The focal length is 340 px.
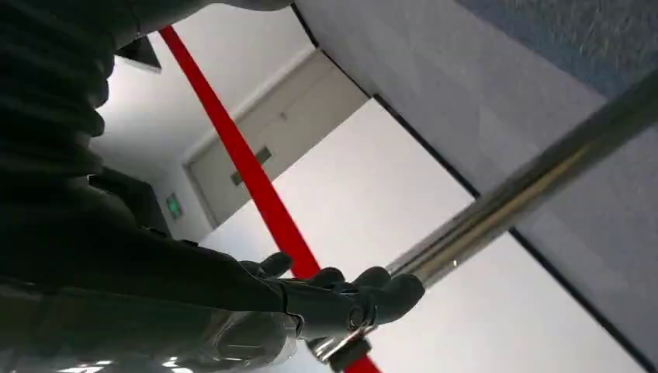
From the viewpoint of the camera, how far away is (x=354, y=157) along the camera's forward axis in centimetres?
321.0

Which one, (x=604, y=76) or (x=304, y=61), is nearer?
(x=604, y=76)

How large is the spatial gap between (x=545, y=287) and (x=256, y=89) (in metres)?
3.545

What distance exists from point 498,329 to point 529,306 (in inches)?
10.20

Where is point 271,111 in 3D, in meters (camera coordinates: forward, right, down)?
(4.198, -0.718, -0.967)

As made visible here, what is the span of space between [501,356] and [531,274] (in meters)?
0.582

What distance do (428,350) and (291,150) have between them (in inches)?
100.55

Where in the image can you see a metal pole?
[528,190]

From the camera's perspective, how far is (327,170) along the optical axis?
3270 mm

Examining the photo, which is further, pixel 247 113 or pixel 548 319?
pixel 247 113

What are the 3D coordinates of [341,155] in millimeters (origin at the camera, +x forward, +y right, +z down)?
(3264, 119, -321)

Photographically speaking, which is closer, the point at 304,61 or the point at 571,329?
the point at 571,329

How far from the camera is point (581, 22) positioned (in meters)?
0.839

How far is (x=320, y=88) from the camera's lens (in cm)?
403.0

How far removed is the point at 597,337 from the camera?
2.056m

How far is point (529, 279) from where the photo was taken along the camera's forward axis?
228.4 cm

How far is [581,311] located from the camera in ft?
6.958

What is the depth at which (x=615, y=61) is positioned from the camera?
2.744 ft
